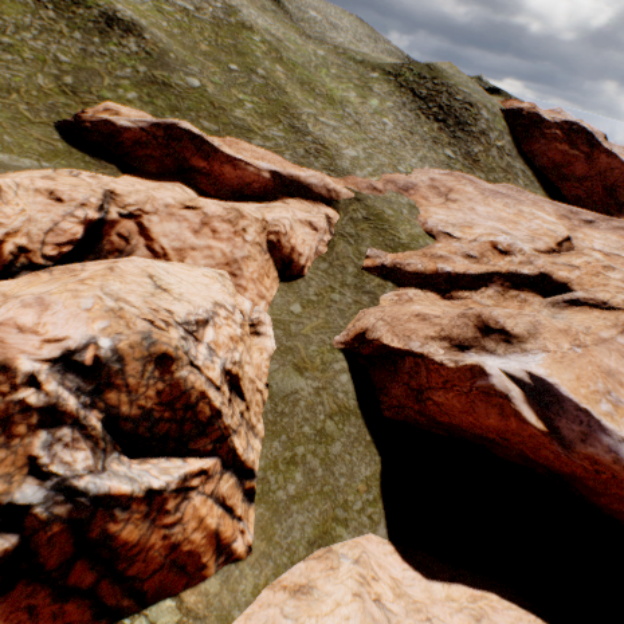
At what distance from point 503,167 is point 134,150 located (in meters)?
39.9

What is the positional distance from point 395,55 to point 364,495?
81.8 m

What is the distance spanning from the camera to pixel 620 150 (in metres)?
66.5

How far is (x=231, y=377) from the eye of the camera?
16.5 m

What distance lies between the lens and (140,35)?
34721mm

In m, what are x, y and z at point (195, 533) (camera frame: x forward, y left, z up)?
(13.81, 3.61, -6.87)

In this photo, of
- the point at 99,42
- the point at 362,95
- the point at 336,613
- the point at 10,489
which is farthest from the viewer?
the point at 362,95

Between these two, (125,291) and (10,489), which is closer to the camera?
(10,489)

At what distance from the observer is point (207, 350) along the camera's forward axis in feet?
50.2

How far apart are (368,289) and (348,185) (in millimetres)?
10101

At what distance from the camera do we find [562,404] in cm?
1765

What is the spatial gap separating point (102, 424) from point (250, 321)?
10134mm

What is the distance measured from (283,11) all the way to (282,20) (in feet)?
18.7

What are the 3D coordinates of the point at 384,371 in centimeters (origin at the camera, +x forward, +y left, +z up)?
(2204, -376, -298)

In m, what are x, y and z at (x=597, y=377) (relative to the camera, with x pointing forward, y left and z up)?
(18.68, -12.75, -2.89)

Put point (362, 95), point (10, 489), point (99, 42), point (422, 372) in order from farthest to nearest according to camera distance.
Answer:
point (362, 95) > point (99, 42) > point (422, 372) > point (10, 489)

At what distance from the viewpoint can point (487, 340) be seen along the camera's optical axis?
20.2m

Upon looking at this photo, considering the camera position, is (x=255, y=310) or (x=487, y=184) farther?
(x=487, y=184)

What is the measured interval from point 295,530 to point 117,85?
104ft

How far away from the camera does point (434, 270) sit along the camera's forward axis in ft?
89.2

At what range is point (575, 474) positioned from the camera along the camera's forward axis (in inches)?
713

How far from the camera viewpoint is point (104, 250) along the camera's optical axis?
67.1 feet

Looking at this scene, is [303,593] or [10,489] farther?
[303,593]
